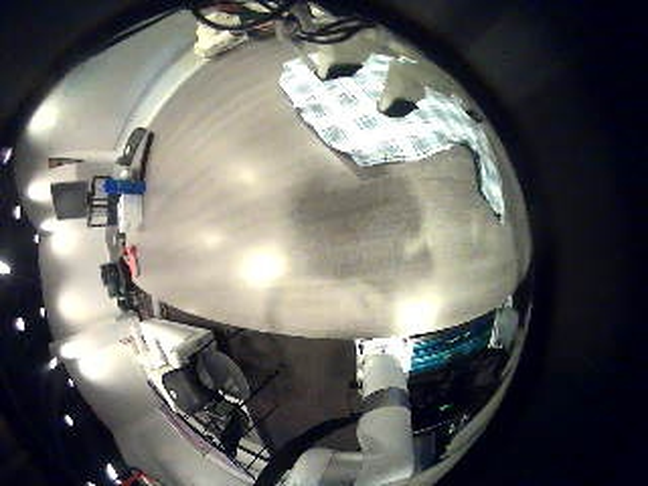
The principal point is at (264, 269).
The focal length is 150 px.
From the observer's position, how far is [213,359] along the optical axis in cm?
104.9

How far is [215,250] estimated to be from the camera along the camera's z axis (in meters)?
0.36

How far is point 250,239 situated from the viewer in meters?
0.30

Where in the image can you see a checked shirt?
[373,136]

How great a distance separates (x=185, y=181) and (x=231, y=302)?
39.9 cm

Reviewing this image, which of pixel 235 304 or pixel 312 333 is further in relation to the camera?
pixel 235 304

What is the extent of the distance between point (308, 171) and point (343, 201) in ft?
0.26

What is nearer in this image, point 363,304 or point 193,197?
point 363,304

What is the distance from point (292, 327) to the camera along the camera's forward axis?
284mm

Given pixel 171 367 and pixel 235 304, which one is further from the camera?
pixel 171 367

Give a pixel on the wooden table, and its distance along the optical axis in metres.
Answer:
[304,223], 0.243 metres

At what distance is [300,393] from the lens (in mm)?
1194

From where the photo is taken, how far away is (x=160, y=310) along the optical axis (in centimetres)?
216.3

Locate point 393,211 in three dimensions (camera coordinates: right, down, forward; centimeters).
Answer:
(19.0, -8.5, 16.9)

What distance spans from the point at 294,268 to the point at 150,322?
249.8 centimetres

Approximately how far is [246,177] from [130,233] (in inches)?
40.66

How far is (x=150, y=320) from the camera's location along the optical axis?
6.424 feet

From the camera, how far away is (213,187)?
33.8 cm

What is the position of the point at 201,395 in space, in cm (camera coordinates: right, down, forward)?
(-54.0, 110.1, 101.1)
